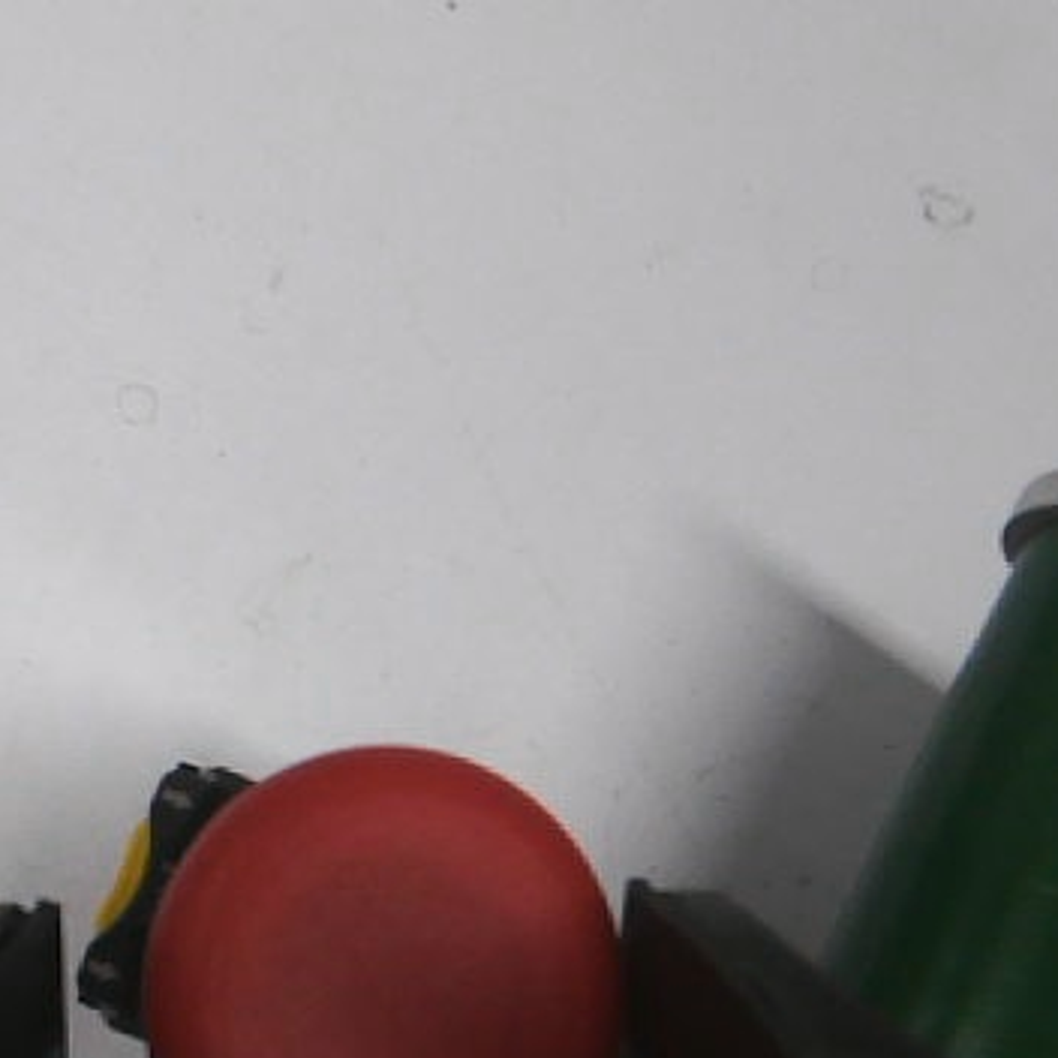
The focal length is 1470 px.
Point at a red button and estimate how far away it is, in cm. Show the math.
Position in the image: (380, 978)
Opposite edges: (145, 997), (617, 997)
Apparent size = 617 - 145 = 472 px
Actual size ≈ 3.8 cm
Distance = focal length * actual size / apparent size = 1470 * 3.8 / 472 = 11.8 cm
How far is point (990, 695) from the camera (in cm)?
14.7
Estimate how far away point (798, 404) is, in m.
0.21
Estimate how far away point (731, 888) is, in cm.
20.4
